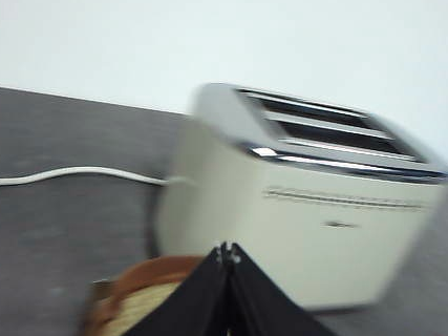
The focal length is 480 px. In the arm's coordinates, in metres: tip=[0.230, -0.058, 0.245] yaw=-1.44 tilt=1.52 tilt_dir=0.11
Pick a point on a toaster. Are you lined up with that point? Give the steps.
Toaster: at (325, 189)
Spot straight below the gripper: below the picture
Error right in the picture ≈ 0.103 m
Error up in the picture ≈ 0.232 m
Picture right, in the arm's axes = (cos(yaw), sin(yaw)) = (cos(-1.44), sin(-1.44)) = (0.130, -0.991)
Picture up, in the arm's axes = (-sin(yaw), cos(yaw)) = (0.991, 0.130)
Move = error right * picture right + error up * picture up = 0.103 * (0.130, -0.991) + 0.232 * (0.991, 0.130) = (0.243, -0.072) m
Goal = tip + move = (0.230, -0.058) + (0.243, -0.072) = (0.473, -0.130) m
Distance to move = sqrt(0.243^2 + (-0.072)^2) = 0.253 m
Lined up (within 0.02 m)? 0.253 >= 0.02, so no
